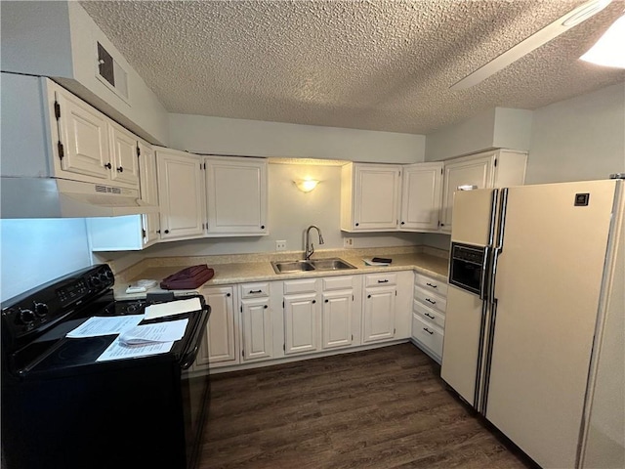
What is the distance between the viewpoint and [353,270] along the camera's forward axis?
260 centimetres

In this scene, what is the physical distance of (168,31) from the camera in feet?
4.11

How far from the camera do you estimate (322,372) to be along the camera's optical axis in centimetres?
242

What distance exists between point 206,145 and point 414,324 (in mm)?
2869

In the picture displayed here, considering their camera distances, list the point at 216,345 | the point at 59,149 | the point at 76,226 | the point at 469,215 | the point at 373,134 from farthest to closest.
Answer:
the point at 373,134
the point at 216,345
the point at 469,215
the point at 76,226
the point at 59,149

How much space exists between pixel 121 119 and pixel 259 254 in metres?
1.76

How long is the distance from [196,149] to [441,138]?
2589 millimetres

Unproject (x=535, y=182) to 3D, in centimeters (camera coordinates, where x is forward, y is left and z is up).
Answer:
(227, -199, 46)

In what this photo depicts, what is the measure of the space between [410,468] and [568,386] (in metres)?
1.00

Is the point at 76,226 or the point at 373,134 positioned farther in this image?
the point at 373,134

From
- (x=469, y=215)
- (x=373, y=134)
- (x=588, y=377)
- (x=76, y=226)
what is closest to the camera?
(x=588, y=377)

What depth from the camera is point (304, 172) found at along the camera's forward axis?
3.02m

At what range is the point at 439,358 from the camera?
8.13 feet

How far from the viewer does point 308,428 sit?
5.96 feet

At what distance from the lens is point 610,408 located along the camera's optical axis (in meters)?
1.29

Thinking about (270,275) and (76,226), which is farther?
(270,275)

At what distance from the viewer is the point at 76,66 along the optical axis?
1033mm

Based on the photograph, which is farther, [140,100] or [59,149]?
[140,100]

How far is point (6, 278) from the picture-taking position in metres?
1.10

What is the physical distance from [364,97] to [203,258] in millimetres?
2218

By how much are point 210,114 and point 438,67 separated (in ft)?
6.37

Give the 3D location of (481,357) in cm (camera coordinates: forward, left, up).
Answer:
(183, -121, -88)

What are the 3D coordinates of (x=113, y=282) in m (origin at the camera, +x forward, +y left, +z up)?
(1.73, 1.35, -0.33)
